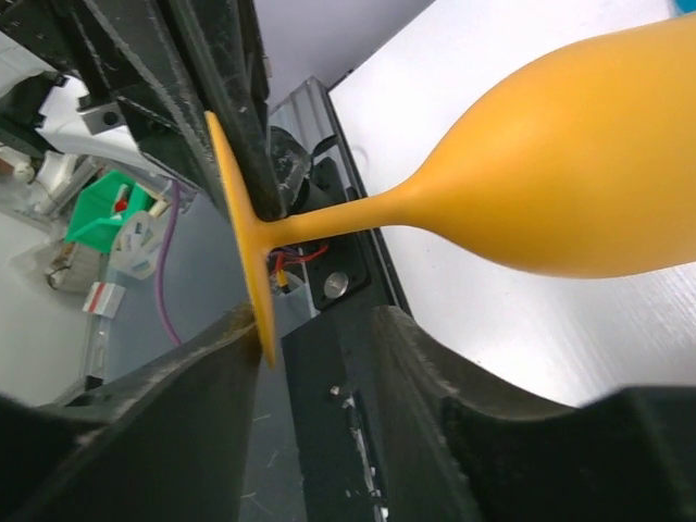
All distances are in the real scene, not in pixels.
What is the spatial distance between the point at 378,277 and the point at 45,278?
105.94 inches

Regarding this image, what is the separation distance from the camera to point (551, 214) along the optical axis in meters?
0.130

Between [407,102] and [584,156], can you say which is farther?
[407,102]

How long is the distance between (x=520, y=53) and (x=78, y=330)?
107.84 inches

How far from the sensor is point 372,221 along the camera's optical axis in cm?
14.2

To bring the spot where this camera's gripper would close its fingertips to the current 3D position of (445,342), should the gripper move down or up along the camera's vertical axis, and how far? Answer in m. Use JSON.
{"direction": "down", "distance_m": 0.049}

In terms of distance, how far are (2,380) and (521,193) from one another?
2.728 m

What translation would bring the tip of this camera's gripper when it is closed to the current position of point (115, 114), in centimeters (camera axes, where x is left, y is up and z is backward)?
(8.7, 7.9, -4.1)

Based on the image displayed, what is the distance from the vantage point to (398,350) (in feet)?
0.357

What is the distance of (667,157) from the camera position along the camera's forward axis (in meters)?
0.122

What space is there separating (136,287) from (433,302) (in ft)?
1.895

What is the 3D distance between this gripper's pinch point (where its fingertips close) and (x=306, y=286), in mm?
371

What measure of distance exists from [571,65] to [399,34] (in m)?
0.553

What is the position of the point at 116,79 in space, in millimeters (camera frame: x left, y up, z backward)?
(87, 68, -170)

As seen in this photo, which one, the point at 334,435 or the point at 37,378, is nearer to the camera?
the point at 334,435

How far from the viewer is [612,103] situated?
0.122 meters

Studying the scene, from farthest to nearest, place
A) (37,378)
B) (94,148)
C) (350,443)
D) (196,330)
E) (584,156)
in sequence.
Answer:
(37,378) > (196,330) > (94,148) > (350,443) > (584,156)

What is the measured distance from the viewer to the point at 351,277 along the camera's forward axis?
0.476 m

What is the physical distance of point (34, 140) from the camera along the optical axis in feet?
1.455

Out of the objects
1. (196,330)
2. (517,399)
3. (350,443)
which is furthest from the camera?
(196,330)

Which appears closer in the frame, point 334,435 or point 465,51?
point 334,435

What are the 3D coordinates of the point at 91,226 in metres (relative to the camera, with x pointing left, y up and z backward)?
(0.470, 0.063, -0.833)

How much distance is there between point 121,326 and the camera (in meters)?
0.767

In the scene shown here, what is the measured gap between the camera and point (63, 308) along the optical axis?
2.533 meters

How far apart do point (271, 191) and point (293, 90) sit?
62.0 centimetres

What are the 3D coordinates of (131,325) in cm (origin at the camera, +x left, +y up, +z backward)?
(35.5, -10.6, -74.7)

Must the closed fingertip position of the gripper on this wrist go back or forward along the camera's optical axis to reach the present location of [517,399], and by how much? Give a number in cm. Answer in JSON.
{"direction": "back", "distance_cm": 7.1}
